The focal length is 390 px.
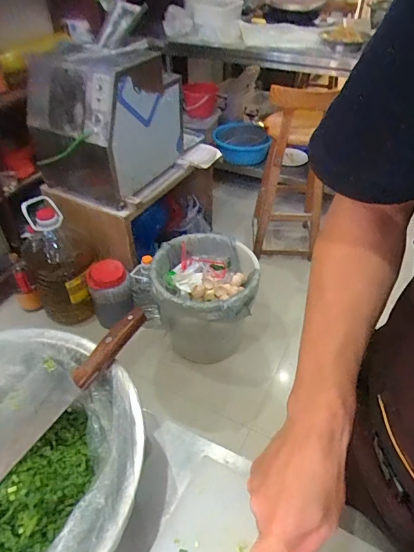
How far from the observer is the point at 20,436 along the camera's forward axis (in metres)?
0.469

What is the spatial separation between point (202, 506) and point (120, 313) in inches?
42.07

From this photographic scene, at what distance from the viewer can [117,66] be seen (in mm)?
1152

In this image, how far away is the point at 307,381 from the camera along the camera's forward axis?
1.205ft

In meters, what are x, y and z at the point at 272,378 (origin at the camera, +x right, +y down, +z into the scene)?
(0.227, 0.355, 1.369)

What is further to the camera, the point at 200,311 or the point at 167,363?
the point at 167,363

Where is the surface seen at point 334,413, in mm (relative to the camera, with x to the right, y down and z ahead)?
(112, 120, 346)

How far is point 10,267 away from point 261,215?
3.343ft

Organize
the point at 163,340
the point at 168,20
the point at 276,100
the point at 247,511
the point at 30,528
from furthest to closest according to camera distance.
the point at 168,20, the point at 163,340, the point at 276,100, the point at 247,511, the point at 30,528

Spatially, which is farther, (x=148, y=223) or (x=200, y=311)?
(x=148, y=223)

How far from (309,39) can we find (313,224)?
1003 mm

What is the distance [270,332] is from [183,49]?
1.301 meters

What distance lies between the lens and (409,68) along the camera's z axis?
0.279 meters

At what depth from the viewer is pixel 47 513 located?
1.417 feet

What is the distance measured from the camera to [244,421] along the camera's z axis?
1283 millimetres

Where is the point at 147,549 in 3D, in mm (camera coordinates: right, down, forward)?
(-70, 321, 463)

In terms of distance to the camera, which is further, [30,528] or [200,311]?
[200,311]

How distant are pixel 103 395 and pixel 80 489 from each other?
0.107m

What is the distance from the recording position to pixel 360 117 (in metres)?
0.308

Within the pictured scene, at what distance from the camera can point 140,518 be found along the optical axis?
0.481 m

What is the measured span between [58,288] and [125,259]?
280 millimetres

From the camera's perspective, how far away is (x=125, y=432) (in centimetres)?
44.8

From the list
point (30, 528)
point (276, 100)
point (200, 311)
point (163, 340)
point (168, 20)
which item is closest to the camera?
point (30, 528)
